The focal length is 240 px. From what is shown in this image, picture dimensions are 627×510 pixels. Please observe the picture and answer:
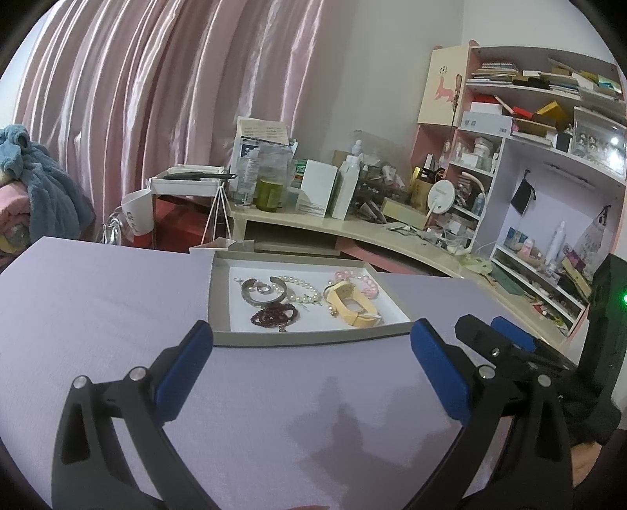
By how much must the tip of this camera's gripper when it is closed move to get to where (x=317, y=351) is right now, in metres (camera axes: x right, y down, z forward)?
(0.006, 0.079, 0.144)

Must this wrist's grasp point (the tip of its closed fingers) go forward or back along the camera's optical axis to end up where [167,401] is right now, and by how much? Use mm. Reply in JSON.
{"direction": "back", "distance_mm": 72}

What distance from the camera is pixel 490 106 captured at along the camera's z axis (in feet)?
2.43

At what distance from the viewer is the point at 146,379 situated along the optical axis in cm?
5.9

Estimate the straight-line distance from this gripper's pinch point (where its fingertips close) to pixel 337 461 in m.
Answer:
0.14

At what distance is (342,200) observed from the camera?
2.829ft

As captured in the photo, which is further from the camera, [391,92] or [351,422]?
[391,92]

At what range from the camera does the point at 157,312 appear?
255 mm

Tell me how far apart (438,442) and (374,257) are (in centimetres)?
67.4

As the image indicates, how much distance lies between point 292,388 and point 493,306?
1.890 feet

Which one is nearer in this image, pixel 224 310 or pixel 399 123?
pixel 224 310

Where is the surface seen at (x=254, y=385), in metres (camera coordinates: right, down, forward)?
(-0.057, 0.128, 0.210)

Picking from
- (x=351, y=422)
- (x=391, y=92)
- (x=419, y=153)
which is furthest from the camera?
(x=419, y=153)

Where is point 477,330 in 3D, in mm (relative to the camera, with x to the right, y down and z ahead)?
(104, 46, 120)

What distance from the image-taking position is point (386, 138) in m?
1.13

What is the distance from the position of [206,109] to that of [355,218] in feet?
2.51

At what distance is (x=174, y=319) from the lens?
0.837 ft

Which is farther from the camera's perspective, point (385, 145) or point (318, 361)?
point (385, 145)

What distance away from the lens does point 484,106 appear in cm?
77.3

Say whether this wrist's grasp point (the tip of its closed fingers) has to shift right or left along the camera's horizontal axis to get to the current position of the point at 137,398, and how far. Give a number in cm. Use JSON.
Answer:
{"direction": "left", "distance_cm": 5.4}

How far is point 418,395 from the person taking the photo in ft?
0.77

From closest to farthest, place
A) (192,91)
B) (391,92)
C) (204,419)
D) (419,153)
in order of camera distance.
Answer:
(204,419)
(192,91)
(391,92)
(419,153)

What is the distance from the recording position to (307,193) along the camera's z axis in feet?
2.69

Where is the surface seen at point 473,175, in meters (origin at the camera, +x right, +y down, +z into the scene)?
(0.736, -0.368, 0.872)

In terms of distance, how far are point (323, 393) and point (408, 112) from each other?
1.39m

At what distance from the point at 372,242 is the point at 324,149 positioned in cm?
57.0

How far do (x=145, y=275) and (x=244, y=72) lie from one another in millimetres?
960
